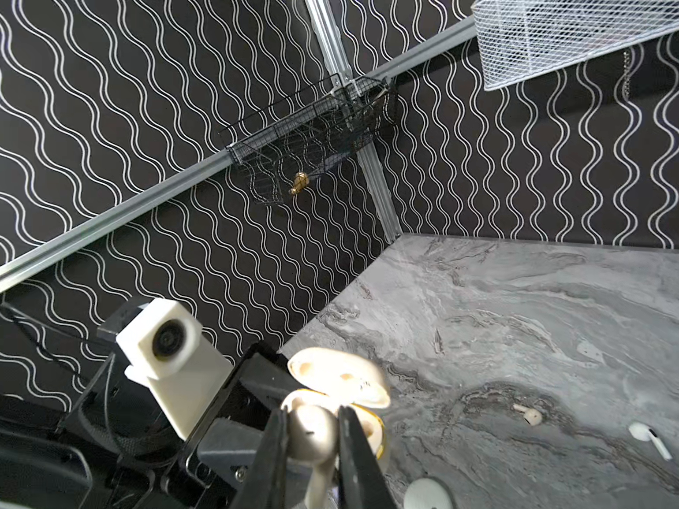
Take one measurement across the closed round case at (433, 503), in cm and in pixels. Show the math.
Physical size ≈ 5.1 cm
Edges: (403, 503), (453, 503)
Size in pixels = 453 - 403 = 50 px
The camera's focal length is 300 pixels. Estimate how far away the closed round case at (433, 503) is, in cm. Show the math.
Distance = focal length · physical size / size in pixels = 300 · 5.1 / 50 = 30.6 cm
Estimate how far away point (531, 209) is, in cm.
60.2
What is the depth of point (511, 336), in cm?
44.4
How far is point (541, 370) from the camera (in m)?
0.385
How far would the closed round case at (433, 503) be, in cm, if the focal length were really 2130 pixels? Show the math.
Distance = focal length · physical size / size in pixels = 2130 · 5.1 / 50 = 217.3 cm
